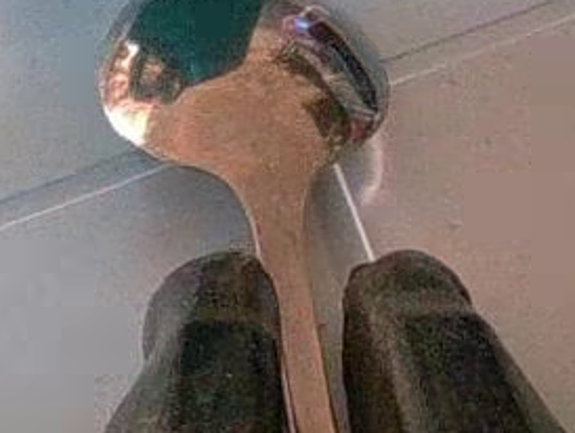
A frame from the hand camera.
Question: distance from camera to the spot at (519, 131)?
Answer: The camera is separated from the spot at (519, 131) by 12.3 centimeters.

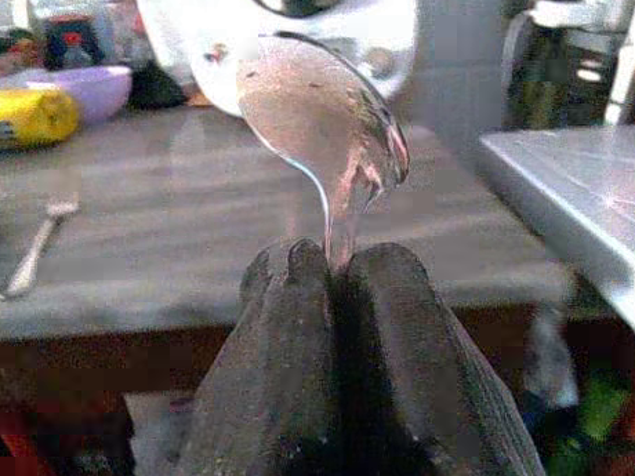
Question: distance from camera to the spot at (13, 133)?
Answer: The camera is separated from the spot at (13, 133) by 60.7 centimeters.

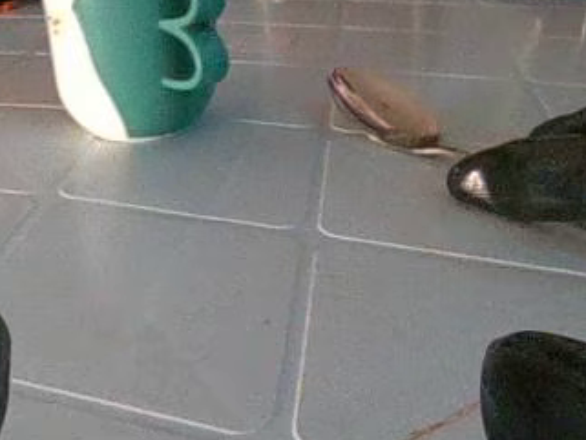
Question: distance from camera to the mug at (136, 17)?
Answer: The camera is separated from the mug at (136, 17) by 30.8 centimeters.

